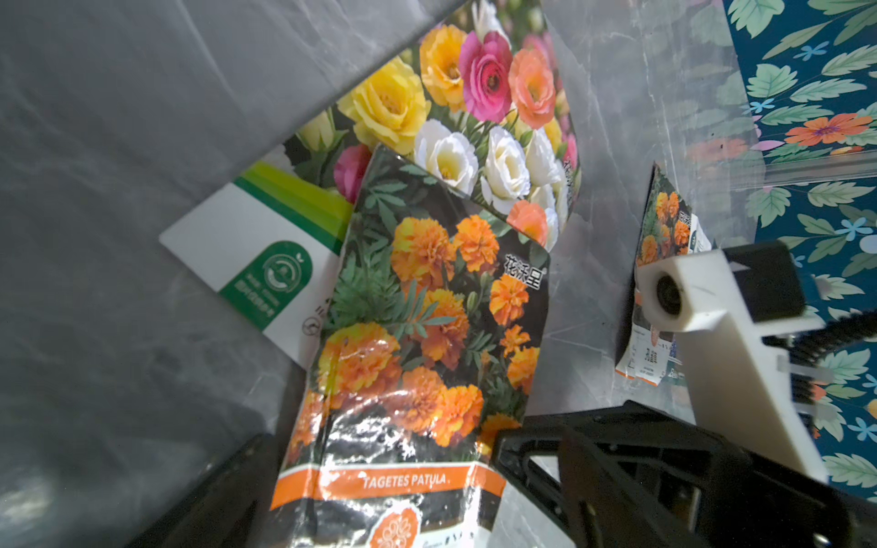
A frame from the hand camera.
### Is the fingertip distance to the marigold packet at column 425, row 368 shorter than 2.1 cm? Return a boolean.
false

